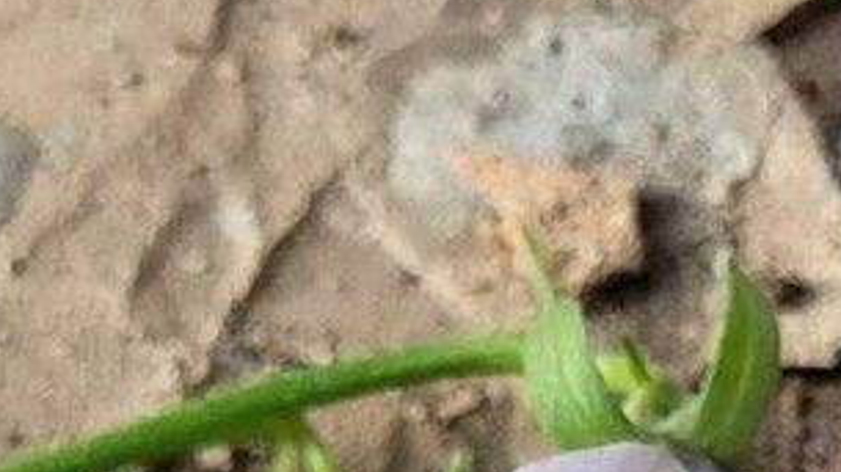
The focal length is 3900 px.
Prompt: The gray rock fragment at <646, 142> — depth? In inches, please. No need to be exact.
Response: The gray rock fragment at <646, 142> sits 9 inches from the camera.

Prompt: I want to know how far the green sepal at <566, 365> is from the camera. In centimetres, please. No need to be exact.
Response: The depth of the green sepal at <566, 365> is 18 centimetres.

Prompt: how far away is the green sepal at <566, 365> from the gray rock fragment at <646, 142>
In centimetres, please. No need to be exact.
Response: The estimated distance from the green sepal at <566, 365> to the gray rock fragment at <646, 142> is 5 centimetres.

